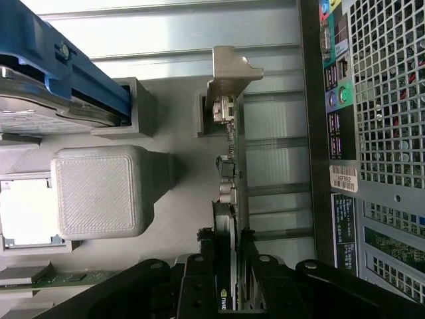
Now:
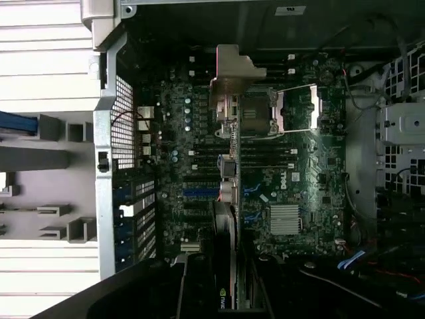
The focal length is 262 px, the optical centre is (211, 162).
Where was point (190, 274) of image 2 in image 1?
on the gripper
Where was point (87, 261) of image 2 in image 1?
out of view
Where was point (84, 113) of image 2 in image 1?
[202, 81]
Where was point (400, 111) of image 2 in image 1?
out of view
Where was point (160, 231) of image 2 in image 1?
hidden
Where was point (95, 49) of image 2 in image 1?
out of view
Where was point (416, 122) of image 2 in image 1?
out of view
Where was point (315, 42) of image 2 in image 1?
out of view
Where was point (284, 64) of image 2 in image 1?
out of view
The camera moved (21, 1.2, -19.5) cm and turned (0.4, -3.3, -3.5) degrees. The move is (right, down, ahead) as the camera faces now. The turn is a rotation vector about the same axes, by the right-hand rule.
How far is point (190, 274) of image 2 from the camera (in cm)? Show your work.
In image 1: it moves with the camera, so can't triangulate
Depth by eye ≈ 9.4 cm
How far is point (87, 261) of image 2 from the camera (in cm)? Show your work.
In image 1: out of view, so can't triangulate
Depth by eye ≈ 41.7 cm
